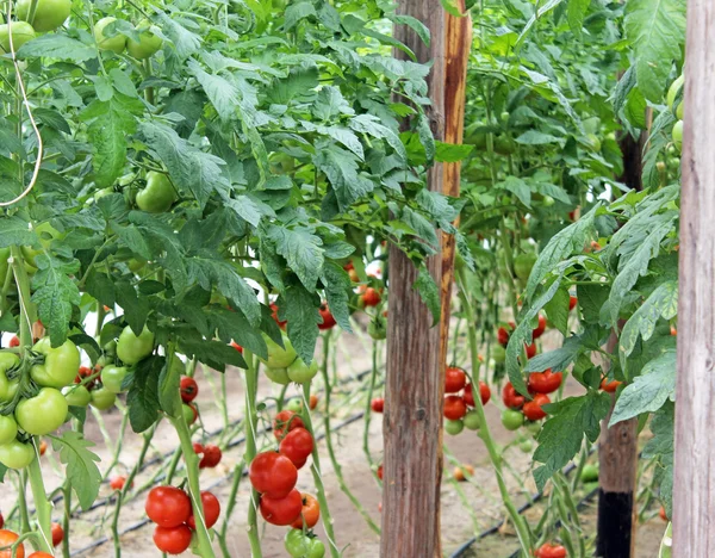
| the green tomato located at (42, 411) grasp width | 7 centimeters. |
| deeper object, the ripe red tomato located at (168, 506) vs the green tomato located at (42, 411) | The ripe red tomato. |
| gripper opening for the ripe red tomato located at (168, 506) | 7 centimeters. |
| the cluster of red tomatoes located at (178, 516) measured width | 11 centimeters. |
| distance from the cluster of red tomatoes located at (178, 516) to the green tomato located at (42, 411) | 58 centimeters. |
